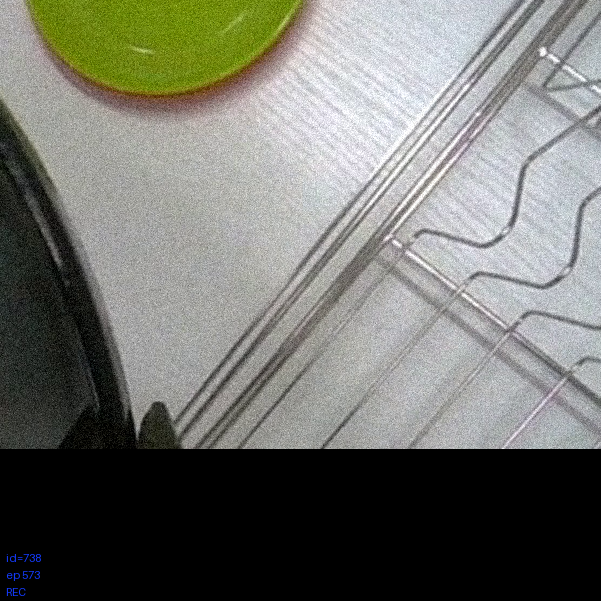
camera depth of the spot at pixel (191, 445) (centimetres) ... 42
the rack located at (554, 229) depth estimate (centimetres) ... 43
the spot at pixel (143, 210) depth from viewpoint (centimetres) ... 44
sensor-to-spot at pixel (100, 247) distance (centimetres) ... 44
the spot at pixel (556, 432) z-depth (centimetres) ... 41
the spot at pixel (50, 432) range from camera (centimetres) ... 17
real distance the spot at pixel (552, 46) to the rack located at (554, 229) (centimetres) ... 9
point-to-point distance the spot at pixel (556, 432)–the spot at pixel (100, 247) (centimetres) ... 24
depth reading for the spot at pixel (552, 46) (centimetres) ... 44
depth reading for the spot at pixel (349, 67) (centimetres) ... 44
